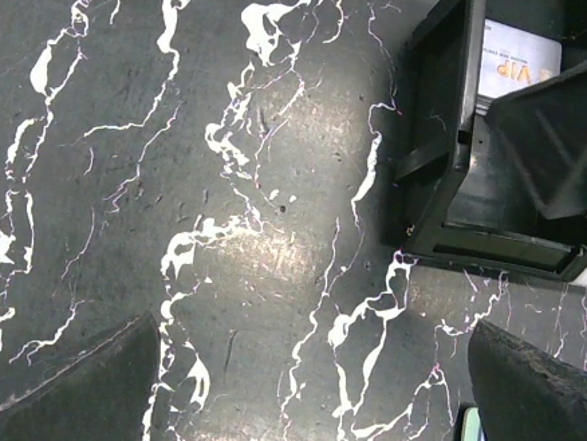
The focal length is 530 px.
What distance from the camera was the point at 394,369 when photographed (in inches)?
12.70

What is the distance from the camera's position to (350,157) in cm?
33.7

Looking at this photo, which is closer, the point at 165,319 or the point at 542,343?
the point at 165,319

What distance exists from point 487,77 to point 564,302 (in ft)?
0.541

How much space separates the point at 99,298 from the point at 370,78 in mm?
215

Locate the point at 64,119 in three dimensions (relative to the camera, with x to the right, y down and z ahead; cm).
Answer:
(-12.7, -5.6, 30.2)

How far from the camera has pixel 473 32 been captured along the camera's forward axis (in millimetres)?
278

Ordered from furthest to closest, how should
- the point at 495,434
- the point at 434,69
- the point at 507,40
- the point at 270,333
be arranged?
the point at 507,40 → the point at 434,69 → the point at 270,333 → the point at 495,434

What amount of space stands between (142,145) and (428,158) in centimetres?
16.3

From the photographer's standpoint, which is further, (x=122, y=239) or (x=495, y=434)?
(x=122, y=239)

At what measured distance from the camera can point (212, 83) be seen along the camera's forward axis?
325 millimetres

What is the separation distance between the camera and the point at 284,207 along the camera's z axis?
1.060 feet

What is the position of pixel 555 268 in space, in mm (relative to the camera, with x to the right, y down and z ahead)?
(165, 30, 321)

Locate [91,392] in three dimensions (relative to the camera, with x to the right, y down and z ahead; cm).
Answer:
(-4.1, 3.5, 10.5)

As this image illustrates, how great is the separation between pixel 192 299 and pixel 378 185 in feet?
0.448

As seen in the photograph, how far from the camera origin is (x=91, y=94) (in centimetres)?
30.8

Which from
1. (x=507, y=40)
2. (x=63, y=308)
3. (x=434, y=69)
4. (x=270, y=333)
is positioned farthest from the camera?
(x=507, y=40)

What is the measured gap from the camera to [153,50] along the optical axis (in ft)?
1.049

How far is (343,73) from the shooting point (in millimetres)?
345

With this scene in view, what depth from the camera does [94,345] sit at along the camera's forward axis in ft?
0.381

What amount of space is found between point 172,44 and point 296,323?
18.2 cm

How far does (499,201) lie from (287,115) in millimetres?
155

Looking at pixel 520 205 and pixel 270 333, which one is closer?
pixel 270 333
